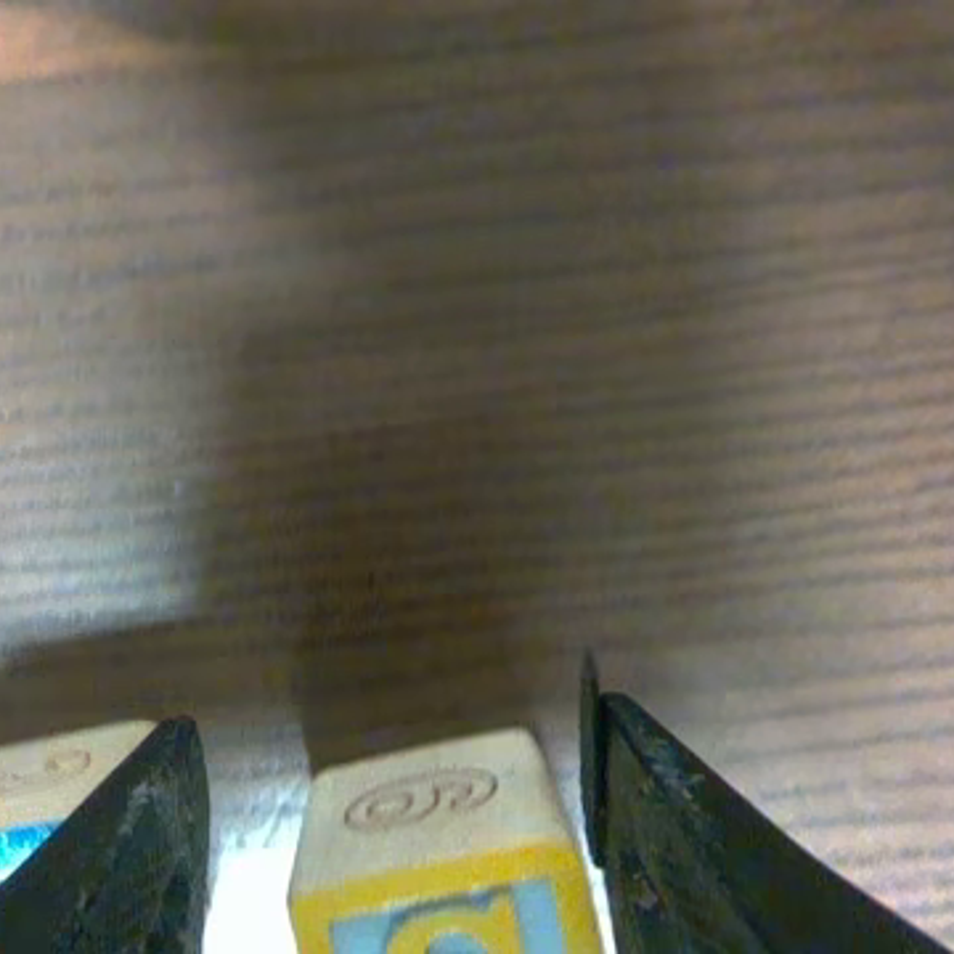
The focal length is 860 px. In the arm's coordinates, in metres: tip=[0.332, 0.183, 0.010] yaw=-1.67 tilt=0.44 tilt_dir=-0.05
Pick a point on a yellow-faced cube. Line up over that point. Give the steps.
Yellow-faced cube: at (435, 862)
Going straight down, the gripper lands at: (376, 788)
Gap right in the image ≈ 0.006 m
Gap up in the image ≈ -0.001 m
Image right, in the arm's axes = (cos(yaw), sin(yaw)) = (cos(-1.67), sin(-1.67)) = (-0.099, -0.995)
Image up, in the arm's axes = (-sin(yaw), cos(yaw)) = (0.995, -0.099)
Move = gap right × image right + gap up × image up = 0.006 × (-0.099, -0.995) + (-0.001) × (0.995, -0.099) = (-0.002, -0.006) m
Goal = tip + move = (0.332, 0.183) + (-0.002, -0.006) = (0.330, 0.177) m
Distance to move = √((-0.002)² + (-0.006)²) = 0.006 m
Lined up before moving (within 0.02 m)? 0.006 < 0.02, so yes
